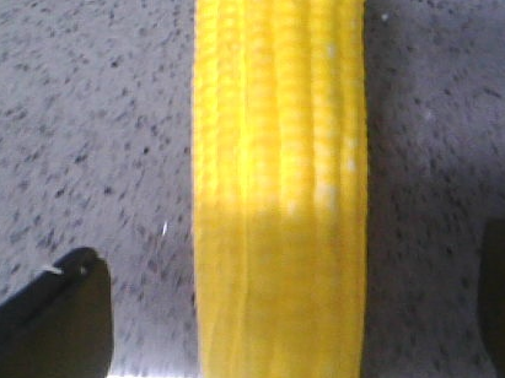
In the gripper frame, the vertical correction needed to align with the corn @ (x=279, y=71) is three centimetres up.
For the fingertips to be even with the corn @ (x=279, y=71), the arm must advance five centimetres.
